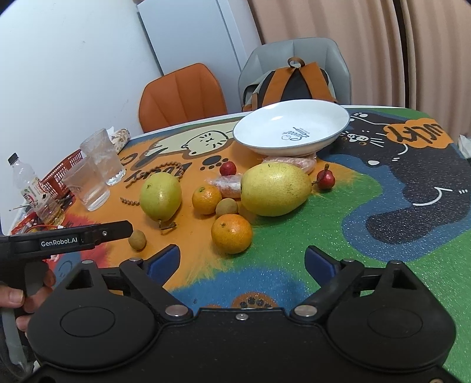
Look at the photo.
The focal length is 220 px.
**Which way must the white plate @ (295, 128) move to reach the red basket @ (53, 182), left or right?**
left

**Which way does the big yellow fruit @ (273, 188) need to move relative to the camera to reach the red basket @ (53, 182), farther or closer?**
farther

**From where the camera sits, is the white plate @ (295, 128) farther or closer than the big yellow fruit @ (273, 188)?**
farther

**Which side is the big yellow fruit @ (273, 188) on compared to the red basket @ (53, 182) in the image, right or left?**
right

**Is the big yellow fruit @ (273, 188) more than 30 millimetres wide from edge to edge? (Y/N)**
Y

